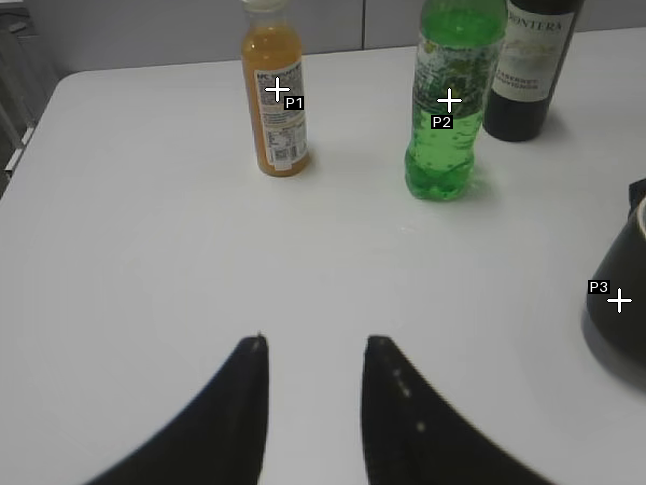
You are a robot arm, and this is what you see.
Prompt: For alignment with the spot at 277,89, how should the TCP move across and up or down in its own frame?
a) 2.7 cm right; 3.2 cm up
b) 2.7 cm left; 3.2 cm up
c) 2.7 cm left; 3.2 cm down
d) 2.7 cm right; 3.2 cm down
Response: b

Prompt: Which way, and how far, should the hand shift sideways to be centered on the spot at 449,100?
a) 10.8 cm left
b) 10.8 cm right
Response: b

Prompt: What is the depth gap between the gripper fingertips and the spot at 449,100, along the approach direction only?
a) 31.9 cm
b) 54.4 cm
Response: a

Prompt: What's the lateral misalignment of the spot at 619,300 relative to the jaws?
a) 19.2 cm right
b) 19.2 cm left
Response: a

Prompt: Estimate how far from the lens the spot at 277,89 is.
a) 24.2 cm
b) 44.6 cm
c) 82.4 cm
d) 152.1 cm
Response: b

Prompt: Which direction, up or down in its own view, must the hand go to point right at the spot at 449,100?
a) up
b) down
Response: a

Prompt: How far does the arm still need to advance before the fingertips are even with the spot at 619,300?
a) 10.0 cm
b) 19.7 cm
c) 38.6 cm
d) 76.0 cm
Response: b

